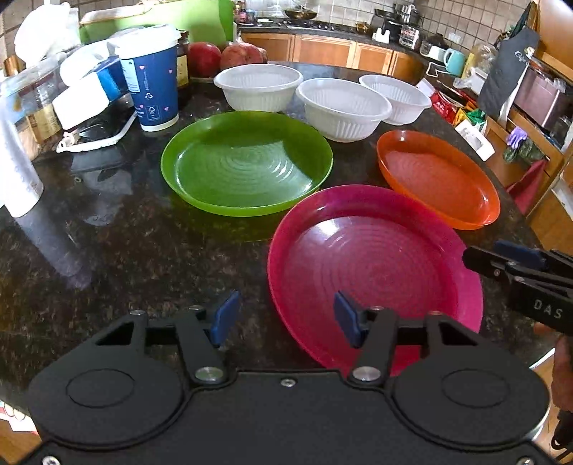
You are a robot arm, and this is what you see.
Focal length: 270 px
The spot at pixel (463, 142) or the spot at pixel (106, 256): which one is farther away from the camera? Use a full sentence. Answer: Comparing the spot at pixel (463, 142) with the spot at pixel (106, 256), the object at greater depth is the spot at pixel (463, 142).
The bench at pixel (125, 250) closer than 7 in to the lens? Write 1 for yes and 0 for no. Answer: 0
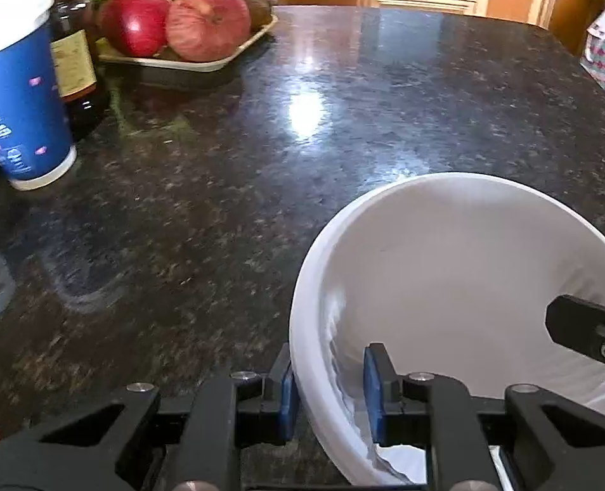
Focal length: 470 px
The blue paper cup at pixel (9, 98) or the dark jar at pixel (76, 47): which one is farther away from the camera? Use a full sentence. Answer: Comparing the blue paper cup at pixel (9, 98) with the dark jar at pixel (76, 47), the object at greater depth is the dark jar.
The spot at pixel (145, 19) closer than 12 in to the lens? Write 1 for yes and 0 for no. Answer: 0
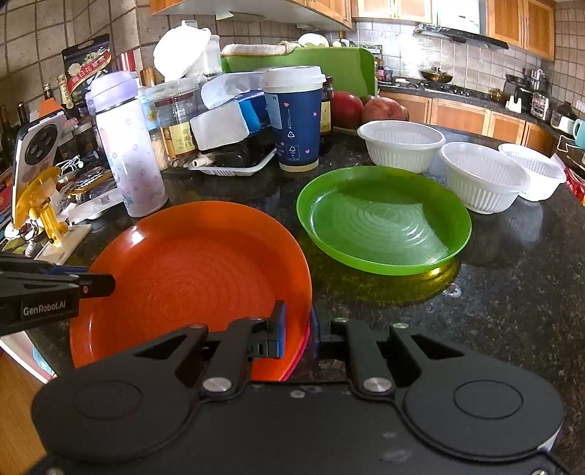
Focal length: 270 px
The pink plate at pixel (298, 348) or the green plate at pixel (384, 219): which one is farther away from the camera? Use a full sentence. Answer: Comparing the pink plate at pixel (298, 348) with the green plate at pixel (384, 219), the object at greater depth is the green plate.
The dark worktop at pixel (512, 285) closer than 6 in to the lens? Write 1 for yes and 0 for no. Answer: 0
